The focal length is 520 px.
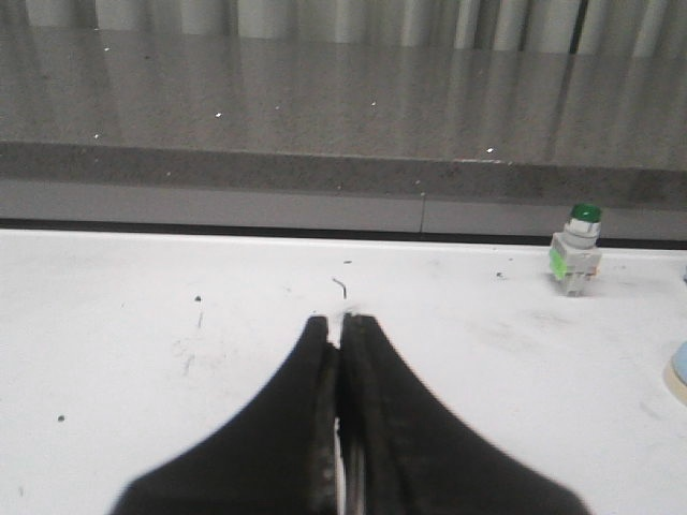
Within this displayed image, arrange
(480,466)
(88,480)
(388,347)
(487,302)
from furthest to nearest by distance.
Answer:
(487,302) → (88,480) → (388,347) → (480,466)

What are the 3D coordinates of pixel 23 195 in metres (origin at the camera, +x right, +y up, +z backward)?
(-0.319, 0.038, -0.528)

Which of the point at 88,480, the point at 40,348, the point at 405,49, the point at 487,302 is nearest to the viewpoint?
the point at 88,480

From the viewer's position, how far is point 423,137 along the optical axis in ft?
1.847

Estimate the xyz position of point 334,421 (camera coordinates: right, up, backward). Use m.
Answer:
(-0.002, -0.031, -0.087)

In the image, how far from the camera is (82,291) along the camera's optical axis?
0.452 m

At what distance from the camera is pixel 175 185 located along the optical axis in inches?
20.56

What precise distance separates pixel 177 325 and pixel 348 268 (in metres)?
0.166

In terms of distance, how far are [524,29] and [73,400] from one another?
41.82 inches

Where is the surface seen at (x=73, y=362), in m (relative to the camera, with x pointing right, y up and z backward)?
(-0.193, -0.092, -0.378)

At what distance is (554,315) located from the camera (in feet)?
1.486

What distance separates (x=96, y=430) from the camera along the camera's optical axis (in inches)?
12.88

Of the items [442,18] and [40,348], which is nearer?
[40,348]

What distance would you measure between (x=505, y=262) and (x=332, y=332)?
20.6 cm

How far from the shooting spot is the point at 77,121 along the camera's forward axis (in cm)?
55.6

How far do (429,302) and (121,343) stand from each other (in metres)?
0.252

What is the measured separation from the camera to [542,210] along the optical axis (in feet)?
1.792

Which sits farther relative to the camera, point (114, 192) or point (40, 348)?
point (114, 192)

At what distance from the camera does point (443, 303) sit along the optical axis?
462 mm

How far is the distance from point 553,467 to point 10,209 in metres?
0.538

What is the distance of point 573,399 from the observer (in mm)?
369
